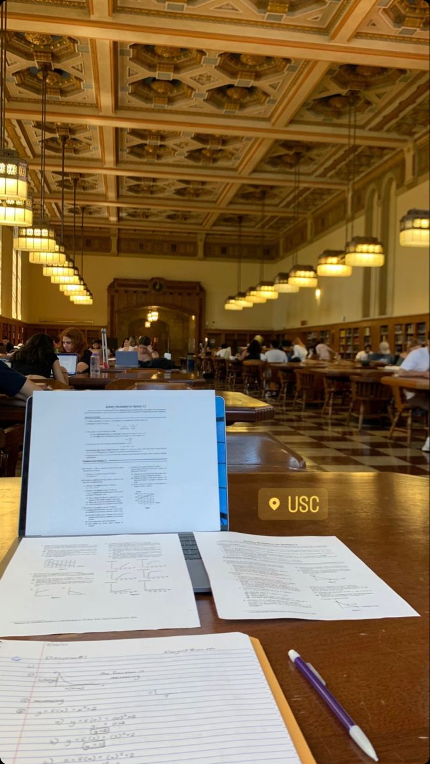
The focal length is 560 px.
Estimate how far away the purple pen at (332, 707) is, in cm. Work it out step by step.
Edges: (290, 649), (377, 761)
Actual size across the view ≈ 10.8 cm
Apparent size = √((377 − 290)² + (761 − 649)²) = 142 px
Distance from the camera = focal length × actual size / apparent size = 560 × 10.8 / 142 = 42.6 cm
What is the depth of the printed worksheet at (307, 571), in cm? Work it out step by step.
Edges: (215, 611), (418, 613)
Actual size across the view ≈ 23.7 cm
Apparent size = √((418 − 215)² + (613 − 611)²) = 203 px
Distance from the camera = focal length × actual size / apparent size = 560 × 23.7 / 203 = 65.4 cm
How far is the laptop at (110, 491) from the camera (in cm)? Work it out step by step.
Edges: (20, 491), (228, 491)
Actual size across the view ≈ 28.7 cm
Apparent size = 228 − 20 = 208 px
Distance from the camera = focal length × actual size / apparent size = 560 × 28.7 / 208 = 77.3 cm
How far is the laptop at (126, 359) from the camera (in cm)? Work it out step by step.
Edges: (115, 359), (138, 359)
Actual size across the view ≈ 22.3 cm
Apparent size = 138 − 115 = 23 px
Distance from the camera = focal length × actual size / apparent size = 560 × 22.3 / 23 = 543.0 cm
